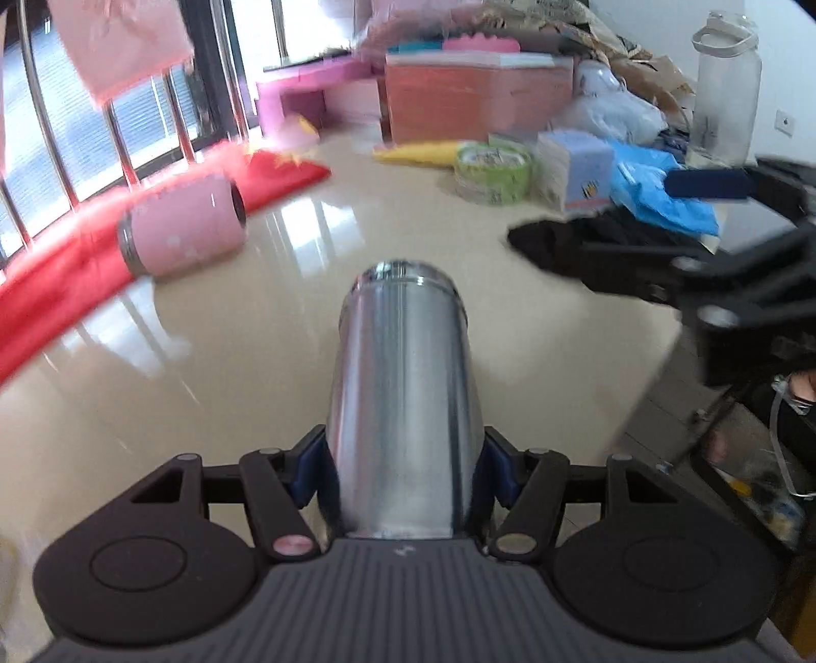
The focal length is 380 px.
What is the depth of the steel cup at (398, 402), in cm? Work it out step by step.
Physical size ≈ 5.0 cm
Edge pixels: (331, 393), (480, 414)
Size in pixels = √((480 − 331)² + (414 − 393)²) = 150 px
Depth = focal length × physical size ÷ size in pixels = 380 × 5.0 ÷ 150 = 12.7 cm
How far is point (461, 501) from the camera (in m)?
0.097
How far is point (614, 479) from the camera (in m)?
0.078
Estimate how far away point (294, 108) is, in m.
0.580
